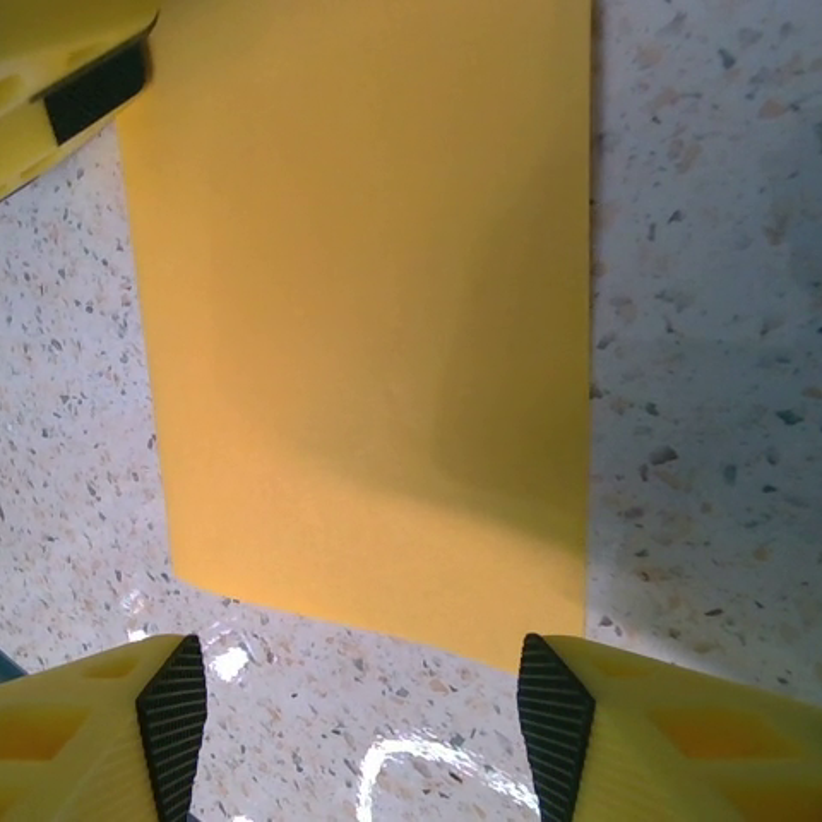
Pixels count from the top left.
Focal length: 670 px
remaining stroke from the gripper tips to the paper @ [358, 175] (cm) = 4.7
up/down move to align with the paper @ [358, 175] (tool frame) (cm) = 5.9 up
